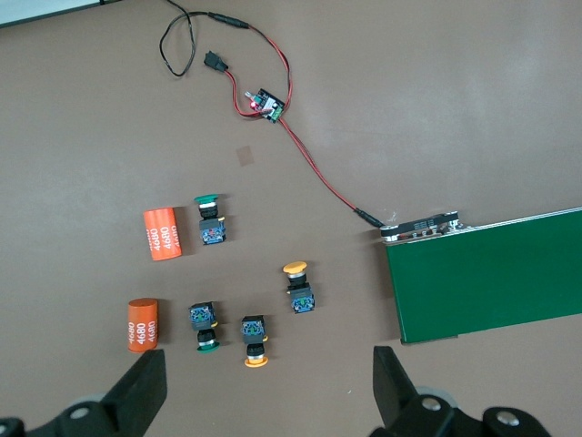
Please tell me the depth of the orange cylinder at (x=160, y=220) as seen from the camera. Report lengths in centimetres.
Approx. 55.6 cm.
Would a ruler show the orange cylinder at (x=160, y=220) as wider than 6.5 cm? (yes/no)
No.
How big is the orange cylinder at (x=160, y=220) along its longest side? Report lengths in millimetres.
Approx. 79 mm.
